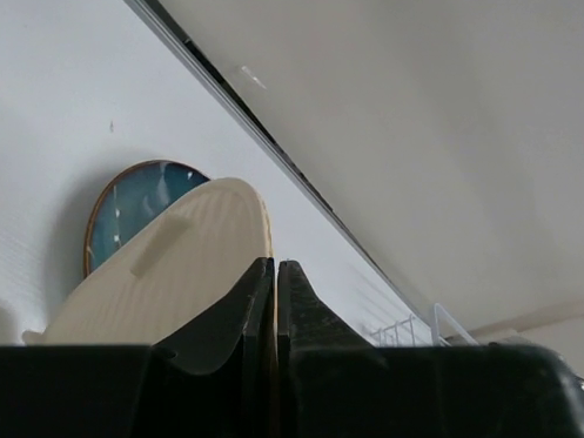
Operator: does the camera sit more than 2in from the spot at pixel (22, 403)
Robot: Nope
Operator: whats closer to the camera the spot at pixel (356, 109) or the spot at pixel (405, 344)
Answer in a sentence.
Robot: Of the spot at pixel (405, 344) and the spot at pixel (356, 109), the one nearer the lens is the spot at pixel (356, 109).
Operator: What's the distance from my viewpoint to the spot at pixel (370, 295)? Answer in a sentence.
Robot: In camera coordinates, the spot at pixel (370, 295) has a depth of 30.3in.
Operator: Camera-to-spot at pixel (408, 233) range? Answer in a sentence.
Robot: The estimated depth of the spot at pixel (408, 233) from the camera is 31.5in.
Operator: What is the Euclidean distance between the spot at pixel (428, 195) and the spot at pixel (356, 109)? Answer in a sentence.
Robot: The distance from the spot at pixel (428, 195) to the spot at pixel (356, 109) is 8.0in.
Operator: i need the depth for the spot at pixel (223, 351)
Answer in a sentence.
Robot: The range from the camera to the spot at pixel (223, 351) is 3.0in.
